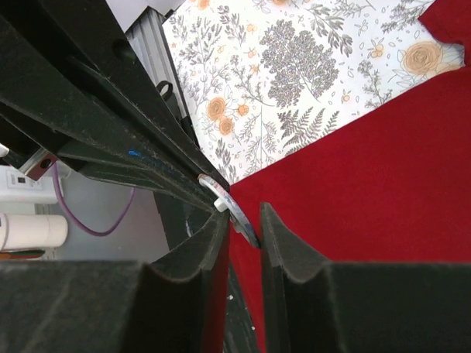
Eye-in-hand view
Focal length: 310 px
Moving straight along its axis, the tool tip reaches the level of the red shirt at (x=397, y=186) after 13 cm.
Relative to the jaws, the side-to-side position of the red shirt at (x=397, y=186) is 17 cm right.
